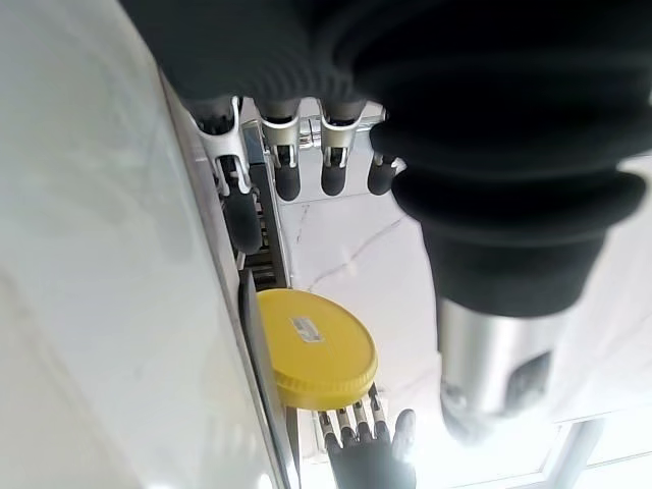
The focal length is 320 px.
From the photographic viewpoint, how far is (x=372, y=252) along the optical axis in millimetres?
745

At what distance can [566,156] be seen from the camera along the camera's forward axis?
1.84 inches

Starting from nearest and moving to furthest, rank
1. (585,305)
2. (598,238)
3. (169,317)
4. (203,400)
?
(598,238)
(169,317)
(203,400)
(585,305)

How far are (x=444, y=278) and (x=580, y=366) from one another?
1174mm

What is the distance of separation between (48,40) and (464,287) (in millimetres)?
101

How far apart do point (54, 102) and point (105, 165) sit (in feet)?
0.055

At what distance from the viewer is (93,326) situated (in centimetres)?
8.2

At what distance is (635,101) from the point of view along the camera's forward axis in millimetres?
44

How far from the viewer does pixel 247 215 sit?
147 millimetres

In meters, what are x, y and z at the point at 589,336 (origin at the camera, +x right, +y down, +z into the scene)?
(0.734, 0.213, 0.894)

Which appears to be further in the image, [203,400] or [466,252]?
[203,400]

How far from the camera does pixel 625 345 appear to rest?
0.921 meters

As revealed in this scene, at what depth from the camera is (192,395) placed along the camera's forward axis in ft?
0.407

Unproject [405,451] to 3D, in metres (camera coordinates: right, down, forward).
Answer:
(0.086, 0.218, 0.363)

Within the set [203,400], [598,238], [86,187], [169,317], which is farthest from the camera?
[203,400]

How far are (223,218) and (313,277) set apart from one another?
61.3cm

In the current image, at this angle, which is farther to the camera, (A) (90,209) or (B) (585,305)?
(B) (585,305)

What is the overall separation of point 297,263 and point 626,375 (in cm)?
109.4

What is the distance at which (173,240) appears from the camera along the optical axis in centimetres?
10.9

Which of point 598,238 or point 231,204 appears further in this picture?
point 231,204

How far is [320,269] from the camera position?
0.747 m

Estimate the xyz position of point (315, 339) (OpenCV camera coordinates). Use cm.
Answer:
(-2.0, 10.1, 40.9)

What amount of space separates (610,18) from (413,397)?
3.502 ft
